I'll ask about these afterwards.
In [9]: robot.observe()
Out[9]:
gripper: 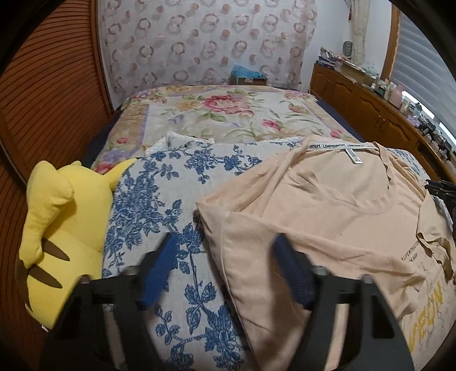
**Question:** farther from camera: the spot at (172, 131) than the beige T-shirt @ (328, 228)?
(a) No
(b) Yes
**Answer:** b

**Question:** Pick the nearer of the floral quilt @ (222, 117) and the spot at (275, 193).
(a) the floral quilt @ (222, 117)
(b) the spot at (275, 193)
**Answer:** b

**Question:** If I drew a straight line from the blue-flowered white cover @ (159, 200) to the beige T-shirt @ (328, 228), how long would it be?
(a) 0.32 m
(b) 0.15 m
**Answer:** b

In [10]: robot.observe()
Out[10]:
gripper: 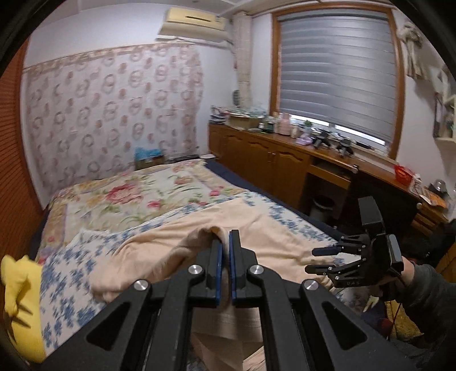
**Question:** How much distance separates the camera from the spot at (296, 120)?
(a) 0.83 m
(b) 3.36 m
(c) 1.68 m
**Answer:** c

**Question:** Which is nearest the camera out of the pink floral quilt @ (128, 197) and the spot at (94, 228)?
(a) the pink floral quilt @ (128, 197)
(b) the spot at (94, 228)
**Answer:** b

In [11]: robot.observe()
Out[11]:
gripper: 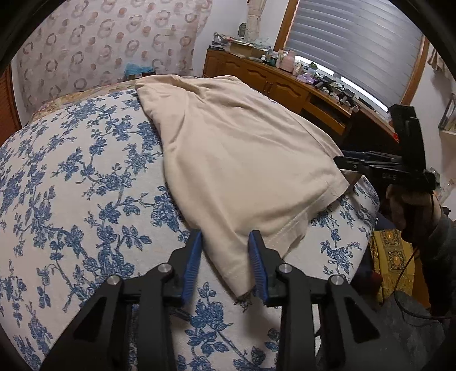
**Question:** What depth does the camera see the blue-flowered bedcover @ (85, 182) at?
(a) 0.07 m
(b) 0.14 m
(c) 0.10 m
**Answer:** b

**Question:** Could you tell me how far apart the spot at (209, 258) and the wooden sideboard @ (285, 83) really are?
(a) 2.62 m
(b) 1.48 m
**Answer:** b

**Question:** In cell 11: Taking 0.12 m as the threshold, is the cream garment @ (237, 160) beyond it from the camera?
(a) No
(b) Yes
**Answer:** b

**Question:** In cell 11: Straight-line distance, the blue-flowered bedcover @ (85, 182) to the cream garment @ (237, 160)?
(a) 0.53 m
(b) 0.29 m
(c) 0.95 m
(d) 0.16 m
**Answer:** d

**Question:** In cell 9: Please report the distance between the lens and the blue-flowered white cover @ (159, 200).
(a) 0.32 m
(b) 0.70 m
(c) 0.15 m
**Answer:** c

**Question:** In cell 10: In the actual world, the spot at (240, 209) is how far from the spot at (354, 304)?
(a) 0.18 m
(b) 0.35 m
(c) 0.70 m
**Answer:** b

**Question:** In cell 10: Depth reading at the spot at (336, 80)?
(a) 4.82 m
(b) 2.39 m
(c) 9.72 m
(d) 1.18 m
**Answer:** d

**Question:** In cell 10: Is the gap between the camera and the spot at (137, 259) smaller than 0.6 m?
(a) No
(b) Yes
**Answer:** b

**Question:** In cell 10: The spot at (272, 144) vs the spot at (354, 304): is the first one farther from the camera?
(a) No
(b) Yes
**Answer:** b

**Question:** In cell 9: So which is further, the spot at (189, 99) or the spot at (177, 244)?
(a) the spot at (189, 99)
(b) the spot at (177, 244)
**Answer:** a

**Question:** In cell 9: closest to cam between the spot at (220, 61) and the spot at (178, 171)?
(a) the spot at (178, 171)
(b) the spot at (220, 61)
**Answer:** a

